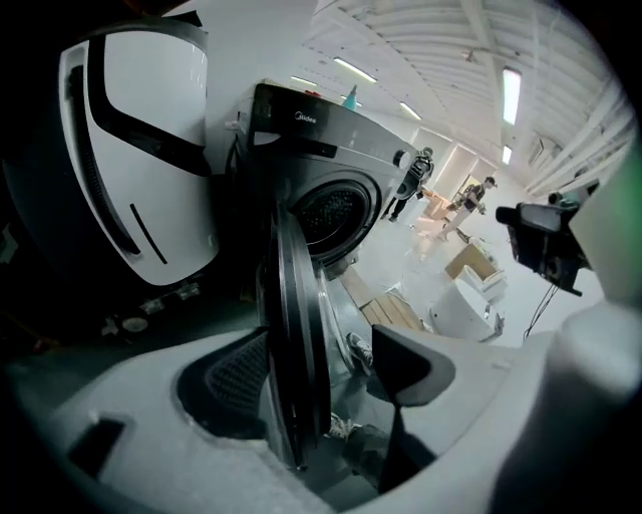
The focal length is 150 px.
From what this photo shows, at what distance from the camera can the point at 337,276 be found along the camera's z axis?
3.292 ft

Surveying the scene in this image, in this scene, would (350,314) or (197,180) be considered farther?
(350,314)

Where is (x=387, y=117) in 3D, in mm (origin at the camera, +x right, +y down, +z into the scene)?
(2353, -4738, 4000)

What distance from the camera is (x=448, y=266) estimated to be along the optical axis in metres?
2.030

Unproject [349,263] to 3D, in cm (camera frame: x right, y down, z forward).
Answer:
(18.4, 6.7, 94.6)

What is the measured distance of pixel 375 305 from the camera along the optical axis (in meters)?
1.053

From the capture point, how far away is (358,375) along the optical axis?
60.9cm

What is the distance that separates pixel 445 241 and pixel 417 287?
2.291 metres

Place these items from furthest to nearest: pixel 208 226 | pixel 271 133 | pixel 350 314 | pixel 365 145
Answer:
pixel 350 314
pixel 208 226
pixel 365 145
pixel 271 133

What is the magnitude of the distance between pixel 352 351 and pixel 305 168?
810 mm

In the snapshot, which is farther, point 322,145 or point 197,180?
point 197,180

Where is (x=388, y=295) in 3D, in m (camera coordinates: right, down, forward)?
(0.626, 0.394, 1.295)

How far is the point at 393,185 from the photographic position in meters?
0.543

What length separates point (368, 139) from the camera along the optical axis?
339 mm

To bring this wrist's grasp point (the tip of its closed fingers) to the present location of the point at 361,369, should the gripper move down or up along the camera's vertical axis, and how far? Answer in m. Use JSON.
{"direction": "down", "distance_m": 0.531}

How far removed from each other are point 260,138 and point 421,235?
3.276 meters

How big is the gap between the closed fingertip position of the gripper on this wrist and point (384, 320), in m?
1.075

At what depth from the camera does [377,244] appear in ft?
6.635

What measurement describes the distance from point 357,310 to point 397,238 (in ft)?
6.116

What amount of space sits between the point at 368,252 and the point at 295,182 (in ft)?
5.352

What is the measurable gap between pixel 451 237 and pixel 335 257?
4245mm

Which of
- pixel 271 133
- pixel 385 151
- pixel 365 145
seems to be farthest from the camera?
pixel 385 151

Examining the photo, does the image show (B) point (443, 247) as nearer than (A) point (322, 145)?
No

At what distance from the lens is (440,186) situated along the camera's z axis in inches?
163.38

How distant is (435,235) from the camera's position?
296.4 cm

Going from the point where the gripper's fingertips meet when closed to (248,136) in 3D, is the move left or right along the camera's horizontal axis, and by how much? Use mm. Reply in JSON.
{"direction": "left", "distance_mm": 149}

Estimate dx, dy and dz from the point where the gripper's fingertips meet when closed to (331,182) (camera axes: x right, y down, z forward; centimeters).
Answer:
(2.3, -25.4, 29.6)
